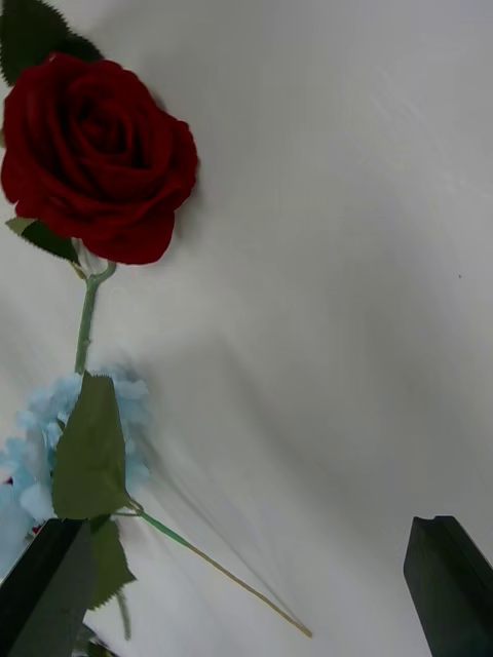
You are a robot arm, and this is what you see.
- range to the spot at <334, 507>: 10.2 in
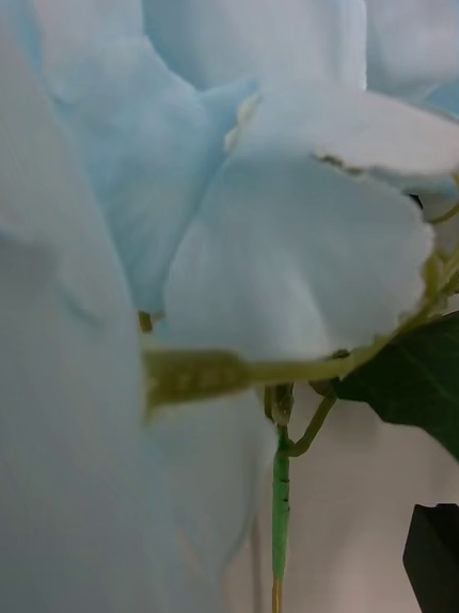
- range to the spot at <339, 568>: 5.1 in
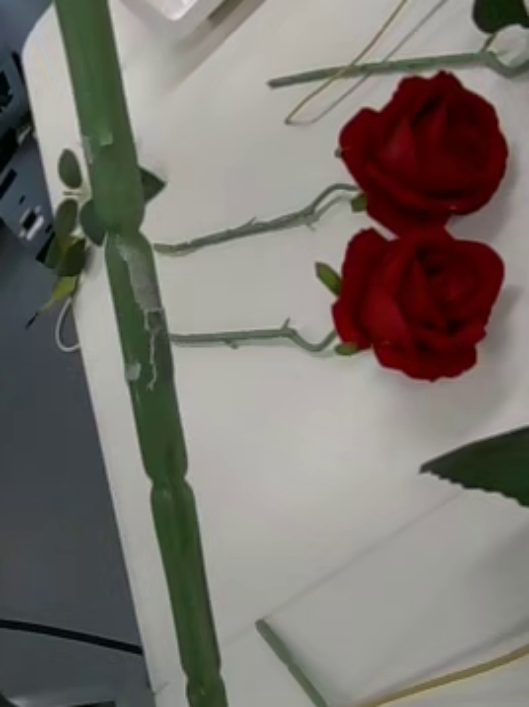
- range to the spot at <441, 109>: 17.0 in
